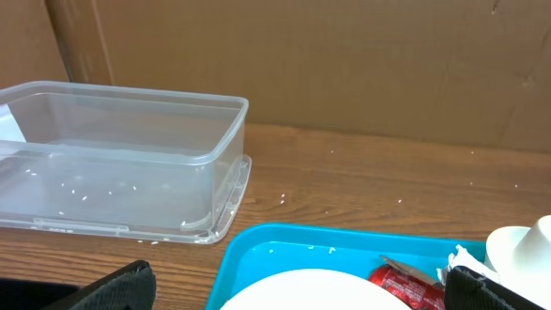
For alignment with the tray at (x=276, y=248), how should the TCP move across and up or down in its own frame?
left: 2.6 centimetres; down: 14.8 centimetres

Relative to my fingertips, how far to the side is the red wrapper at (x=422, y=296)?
right: 10.9 centimetres

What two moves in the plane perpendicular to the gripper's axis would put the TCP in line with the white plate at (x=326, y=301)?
right: 2.2 centimetres; down: 14.4 centimetres

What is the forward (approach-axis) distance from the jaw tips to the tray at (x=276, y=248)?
18.7 centimetres

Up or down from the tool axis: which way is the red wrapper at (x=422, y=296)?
down

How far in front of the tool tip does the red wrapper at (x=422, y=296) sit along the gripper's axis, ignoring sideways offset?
12.3 centimetres

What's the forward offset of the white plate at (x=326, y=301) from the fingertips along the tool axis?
11.4 centimetres

